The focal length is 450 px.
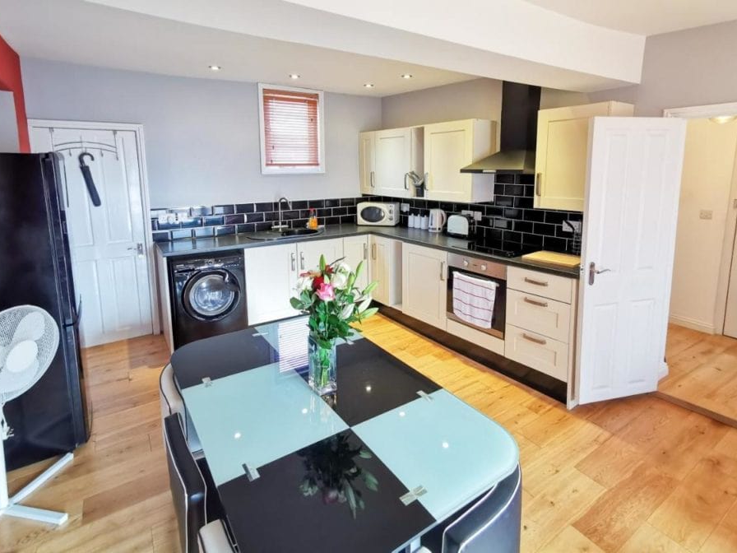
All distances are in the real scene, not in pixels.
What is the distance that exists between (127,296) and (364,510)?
372 cm

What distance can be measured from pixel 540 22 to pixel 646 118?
0.91 meters

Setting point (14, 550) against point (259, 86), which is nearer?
point (14, 550)

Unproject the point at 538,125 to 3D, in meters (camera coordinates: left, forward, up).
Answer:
(-1.21, 3.24, 1.08)

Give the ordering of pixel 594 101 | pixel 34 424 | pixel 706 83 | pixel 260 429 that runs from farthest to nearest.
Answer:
1. pixel 594 101
2. pixel 706 83
3. pixel 34 424
4. pixel 260 429

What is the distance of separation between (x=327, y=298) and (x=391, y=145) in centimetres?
343

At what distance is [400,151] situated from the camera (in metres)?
4.58

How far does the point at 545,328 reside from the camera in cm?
311

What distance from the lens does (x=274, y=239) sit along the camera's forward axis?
4.14m

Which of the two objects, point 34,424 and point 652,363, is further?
point 652,363

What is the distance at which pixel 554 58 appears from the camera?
2528mm

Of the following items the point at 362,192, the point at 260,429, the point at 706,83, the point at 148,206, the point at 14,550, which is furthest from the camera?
the point at 362,192

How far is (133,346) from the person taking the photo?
13.2 ft

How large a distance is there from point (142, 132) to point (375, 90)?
233 cm

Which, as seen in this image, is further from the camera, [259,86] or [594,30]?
[259,86]

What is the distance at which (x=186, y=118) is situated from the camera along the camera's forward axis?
160 inches

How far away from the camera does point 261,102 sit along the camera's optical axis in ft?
14.3

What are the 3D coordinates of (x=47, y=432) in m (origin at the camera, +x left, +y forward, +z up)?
(1.75, 2.39, -0.85)

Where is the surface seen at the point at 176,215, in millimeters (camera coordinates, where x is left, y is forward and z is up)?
(1810, 4161, 577)

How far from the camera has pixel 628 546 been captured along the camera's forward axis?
1939 mm

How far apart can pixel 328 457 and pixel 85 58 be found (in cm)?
349

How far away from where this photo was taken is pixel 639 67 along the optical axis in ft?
9.93

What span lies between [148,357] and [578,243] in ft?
11.9
